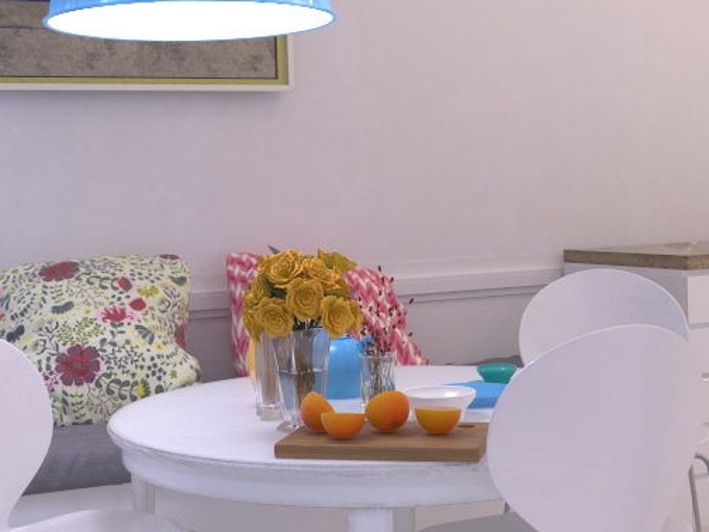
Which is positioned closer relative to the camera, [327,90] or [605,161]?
[327,90]

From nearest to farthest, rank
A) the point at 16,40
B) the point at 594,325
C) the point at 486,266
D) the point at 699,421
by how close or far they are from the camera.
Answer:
the point at 699,421
the point at 594,325
the point at 16,40
the point at 486,266

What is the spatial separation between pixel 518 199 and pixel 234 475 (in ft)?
8.05

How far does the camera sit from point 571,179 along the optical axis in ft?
14.7

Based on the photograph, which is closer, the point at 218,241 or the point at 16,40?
the point at 16,40

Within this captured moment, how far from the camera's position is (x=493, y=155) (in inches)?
170

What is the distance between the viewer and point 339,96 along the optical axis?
13.4 feet

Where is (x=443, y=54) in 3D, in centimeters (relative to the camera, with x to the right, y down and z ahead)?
(30, -72, 423)

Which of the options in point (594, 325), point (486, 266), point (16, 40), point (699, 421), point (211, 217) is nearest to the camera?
point (699, 421)

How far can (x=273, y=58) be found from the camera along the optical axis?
3.90 meters

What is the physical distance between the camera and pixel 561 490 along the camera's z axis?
6.61 ft

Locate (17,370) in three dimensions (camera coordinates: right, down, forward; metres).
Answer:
(-0.66, 0.21, 2.46)

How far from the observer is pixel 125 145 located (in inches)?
149

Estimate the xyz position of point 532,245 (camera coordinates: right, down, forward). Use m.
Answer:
(0.63, -0.07, 4.41)

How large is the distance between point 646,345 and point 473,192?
2.30 metres

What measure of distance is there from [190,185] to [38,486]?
4.04 feet

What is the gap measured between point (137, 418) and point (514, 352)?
212 centimetres

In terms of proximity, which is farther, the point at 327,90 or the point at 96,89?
the point at 327,90

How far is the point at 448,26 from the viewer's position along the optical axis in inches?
167

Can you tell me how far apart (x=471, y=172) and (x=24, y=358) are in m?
2.17

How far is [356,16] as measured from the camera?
409 cm

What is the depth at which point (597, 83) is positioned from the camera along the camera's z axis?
4505 mm

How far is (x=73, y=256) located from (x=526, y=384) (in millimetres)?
2070
